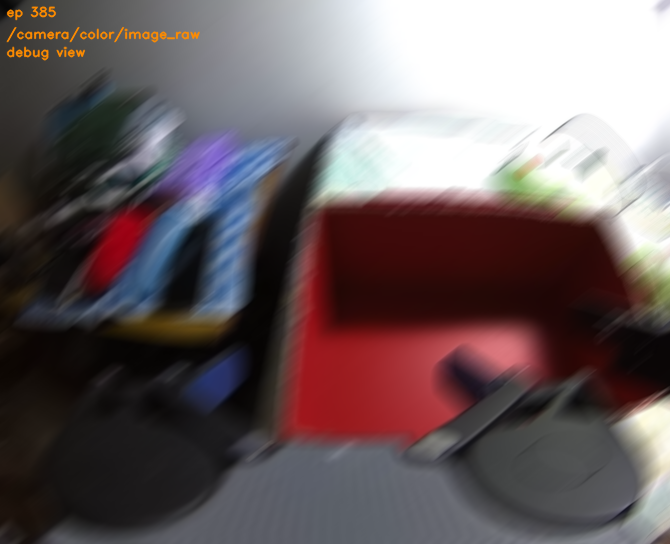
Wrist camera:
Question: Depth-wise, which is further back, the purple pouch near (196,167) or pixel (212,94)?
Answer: Pixel (212,94).

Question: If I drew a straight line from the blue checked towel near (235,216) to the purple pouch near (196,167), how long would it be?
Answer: Approximately 11.6 centimetres.

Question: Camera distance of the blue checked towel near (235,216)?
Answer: Approximately 46.0 centimetres.

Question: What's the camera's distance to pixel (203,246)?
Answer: Approximately 42.4 centimetres.

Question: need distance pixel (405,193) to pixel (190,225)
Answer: Approximately 33.9 centimetres.

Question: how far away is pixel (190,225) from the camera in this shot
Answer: Approximately 45.0 centimetres.

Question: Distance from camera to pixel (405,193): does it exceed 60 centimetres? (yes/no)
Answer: No.

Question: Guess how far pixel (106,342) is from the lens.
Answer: Approximately 73.5 centimetres.

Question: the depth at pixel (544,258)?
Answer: Approximately 28.4 centimetres.

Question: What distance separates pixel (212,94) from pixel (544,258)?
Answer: Approximately 68.4 centimetres.

